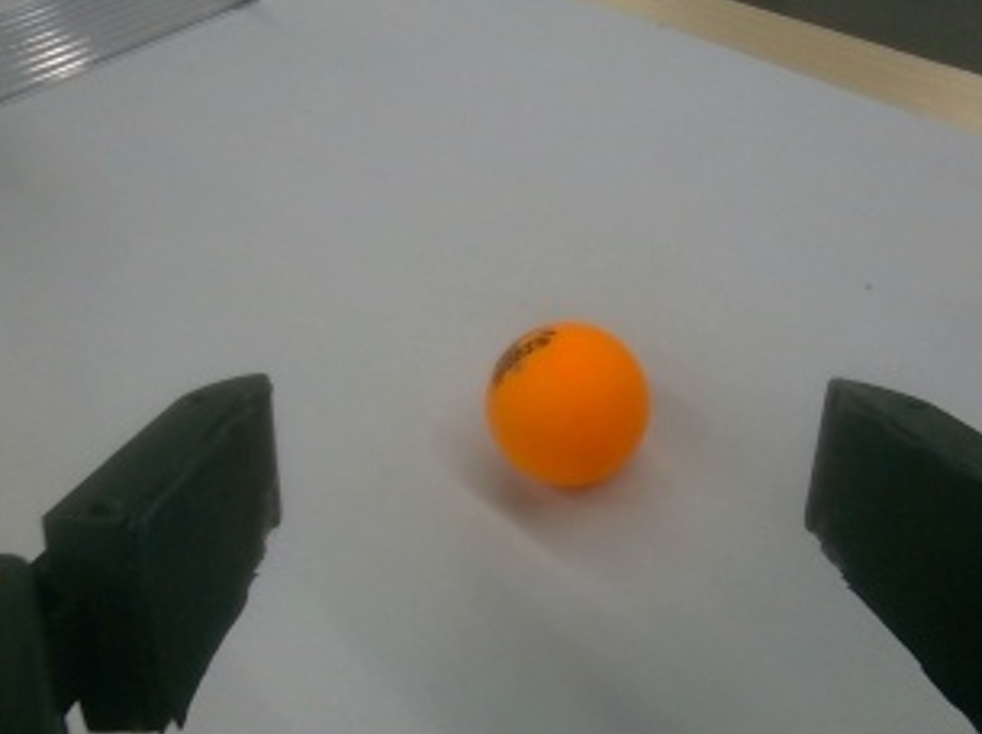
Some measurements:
true width of the ball at [568, 404]: 3.8cm
the ball at [568, 404] z distance from camera: 16.1cm
